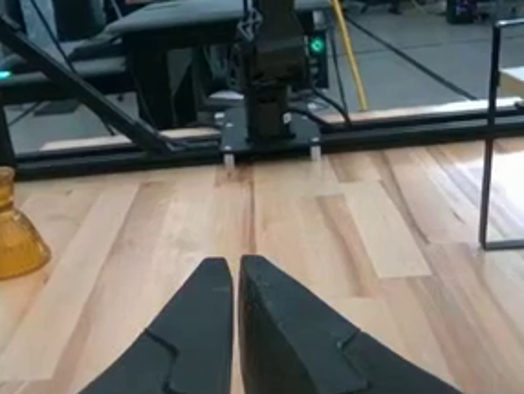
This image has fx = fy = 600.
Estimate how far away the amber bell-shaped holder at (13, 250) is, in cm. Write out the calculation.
Actual span ≈ 9.7 cm
Edge pixels: (12, 169), (14, 275)
Span in the image = sqrt((14 - 12)^2 + (275 - 169)^2) = 106 px
Depth = focal length * actual span / span in the image = 600 * 9.7 / 106 = 54.9 cm
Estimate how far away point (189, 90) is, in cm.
130.7
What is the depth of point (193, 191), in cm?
68.9
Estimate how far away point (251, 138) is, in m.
0.761
